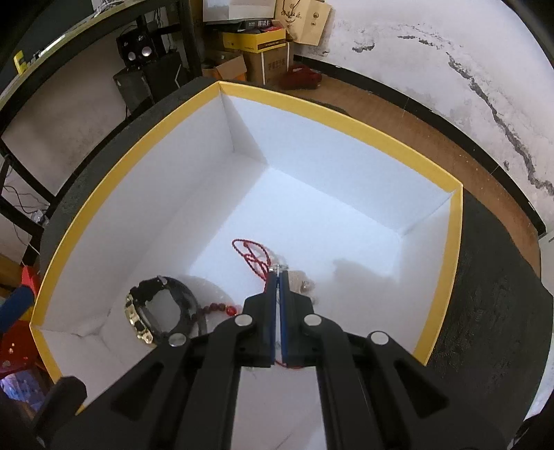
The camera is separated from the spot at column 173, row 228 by 0.217 metres.
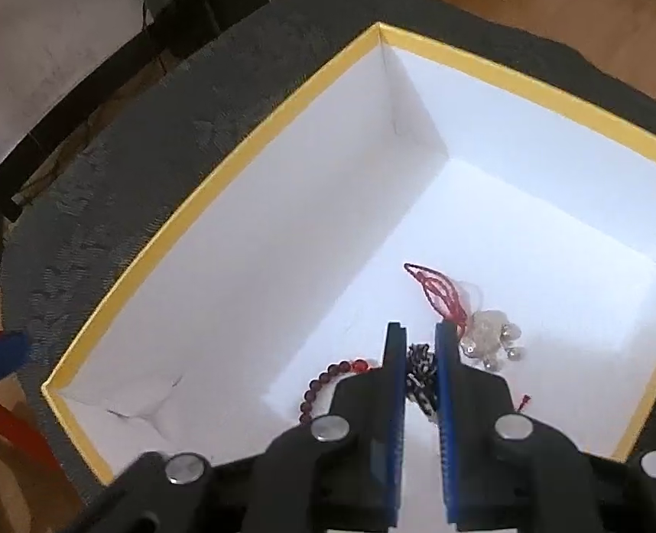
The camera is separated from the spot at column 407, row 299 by 0.307 metres.
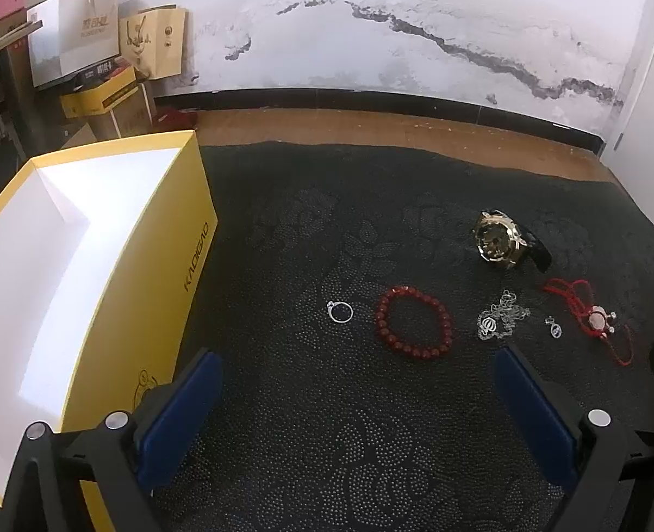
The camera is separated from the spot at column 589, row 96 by 1.167 metres.
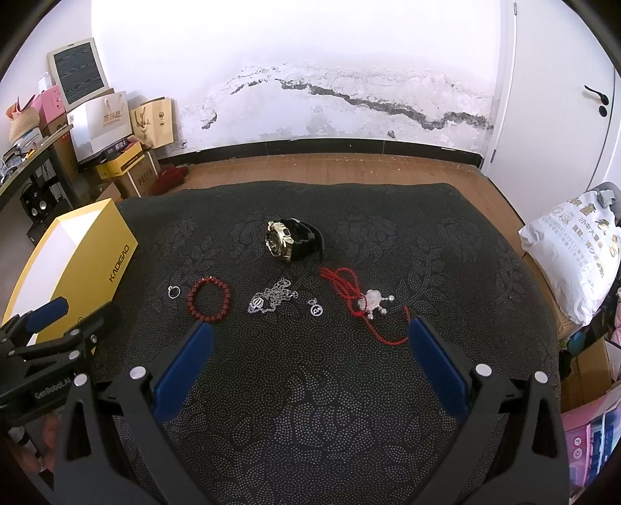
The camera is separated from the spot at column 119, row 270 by 0.299 metres.
